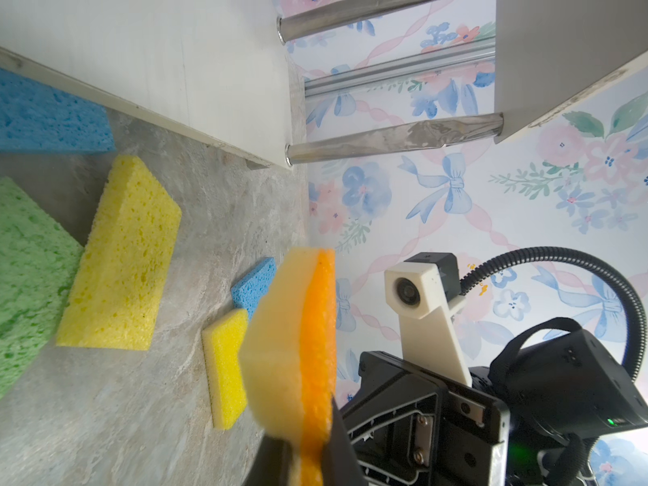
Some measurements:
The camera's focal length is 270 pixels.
<question>Say the depth of the spot at pixel column 120, row 105.
A) 0.152 meters
B) 0.262 meters</question>
<answer>A)</answer>
<question>Under 0.07 meters from the camera, the blue sponge at column 13, row 106?
A) Yes
B) No</question>
<answer>B)</answer>
<question>Tell me how far into the scene the spot at pixel column 222, row 210 sits, measured from the camera.
A) 0.345 meters
B) 0.176 meters</question>
<answer>A)</answer>
<question>distance camera the spot at pixel column 64, row 403
A) 0.315 meters
B) 0.084 meters
C) 0.043 meters
D) 0.163 meters</question>
<answer>D)</answer>
